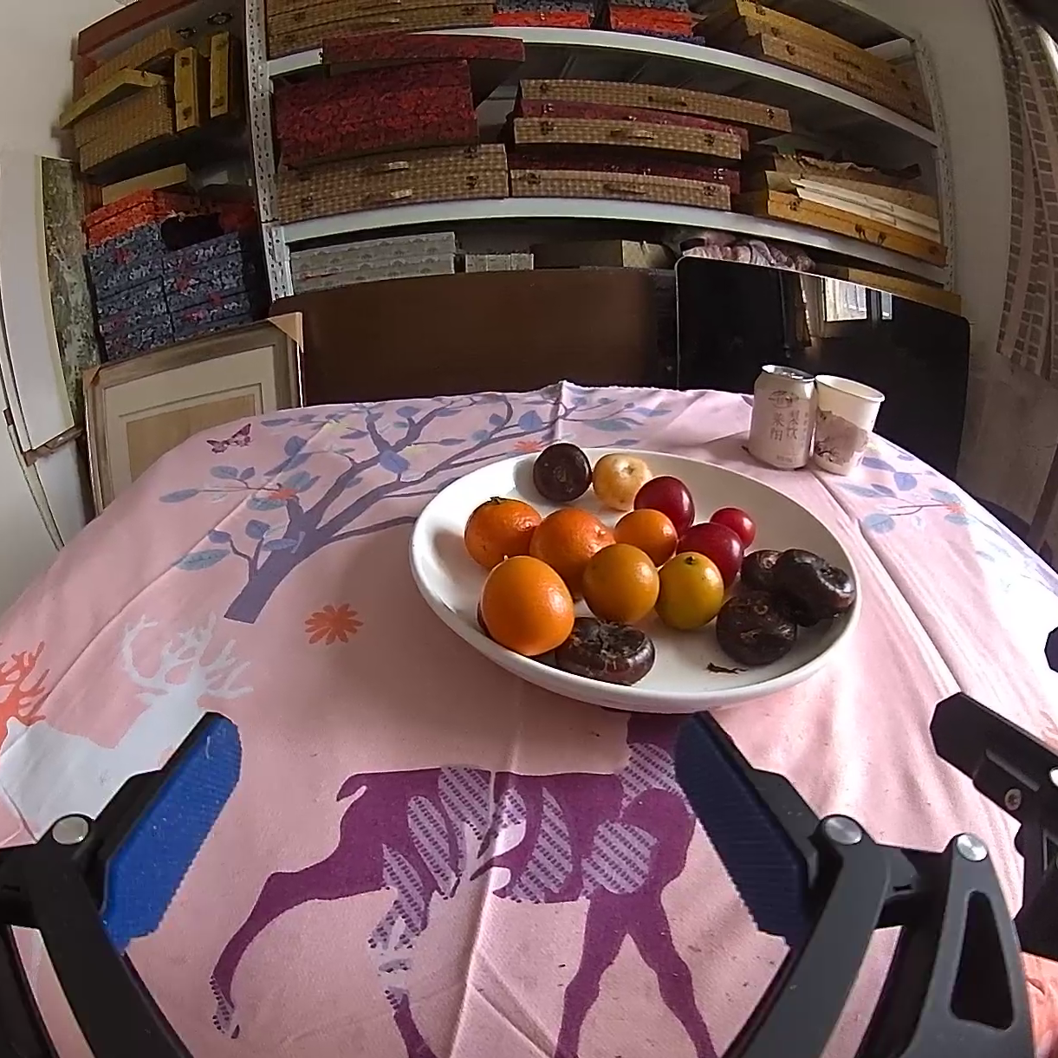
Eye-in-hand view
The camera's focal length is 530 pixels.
**To make the paper cup's bounding box enclose the orange seen at <523, 607> as well, do you extend it on the right or left side?**
left

**A caption banner slides in from one edge of the photo. From which edge, top or bottom, must it come to cover the orange seen at <523, 607> before the paper cup?**
bottom

**For someone behind the camera facing the same way, is the paper cup on their left-hand side?**
no

**From which side should air be blown at the white plate seen at <711, 490> to move it away from the photo's middle, right or left?**
left

